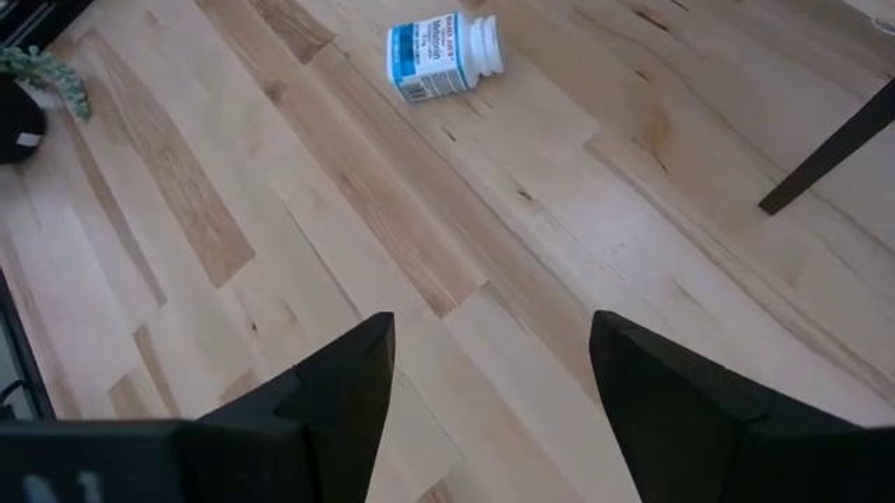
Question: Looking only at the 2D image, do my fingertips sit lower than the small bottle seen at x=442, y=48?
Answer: Yes.

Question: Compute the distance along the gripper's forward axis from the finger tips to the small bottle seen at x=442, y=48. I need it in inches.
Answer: I'd say 10.2 inches.

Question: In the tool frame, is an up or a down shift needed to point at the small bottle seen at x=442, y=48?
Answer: It's up.

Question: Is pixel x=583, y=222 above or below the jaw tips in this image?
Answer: In the image, pixel x=583, y=222 is above the jaw tips.

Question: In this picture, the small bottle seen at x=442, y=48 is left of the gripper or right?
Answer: Left.

